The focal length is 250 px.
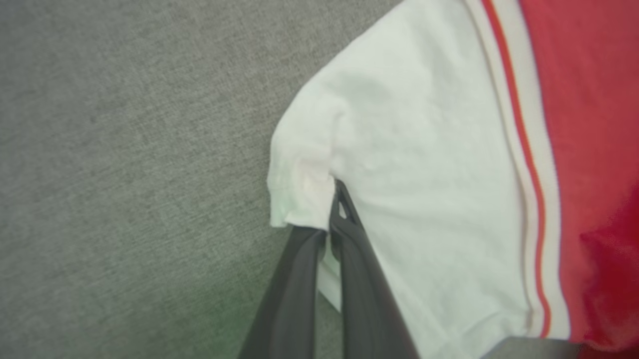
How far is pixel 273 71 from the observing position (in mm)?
92

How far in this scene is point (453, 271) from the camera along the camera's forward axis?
0.335ft

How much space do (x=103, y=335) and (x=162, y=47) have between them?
11.2 cm

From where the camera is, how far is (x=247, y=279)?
92mm

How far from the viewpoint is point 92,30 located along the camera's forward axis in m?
0.09

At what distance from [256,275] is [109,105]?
8.4cm

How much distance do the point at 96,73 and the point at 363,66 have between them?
0.10m

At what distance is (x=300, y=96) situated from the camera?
92 mm

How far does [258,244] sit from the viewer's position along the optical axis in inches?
3.62

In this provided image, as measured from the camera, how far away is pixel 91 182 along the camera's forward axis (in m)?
0.09

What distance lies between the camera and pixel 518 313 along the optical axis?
0.10m

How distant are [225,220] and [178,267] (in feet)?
0.08

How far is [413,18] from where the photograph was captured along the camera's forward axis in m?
0.10

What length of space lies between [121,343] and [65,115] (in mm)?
89

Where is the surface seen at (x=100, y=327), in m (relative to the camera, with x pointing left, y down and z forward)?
(0.083, 0.060, 0.088)

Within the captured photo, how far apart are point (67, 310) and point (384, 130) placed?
0.461 feet

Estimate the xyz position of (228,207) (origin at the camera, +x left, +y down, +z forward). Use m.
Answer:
(0.034, 0.014, 0.091)

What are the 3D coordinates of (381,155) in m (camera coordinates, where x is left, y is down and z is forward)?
(-0.025, -0.006, 0.098)
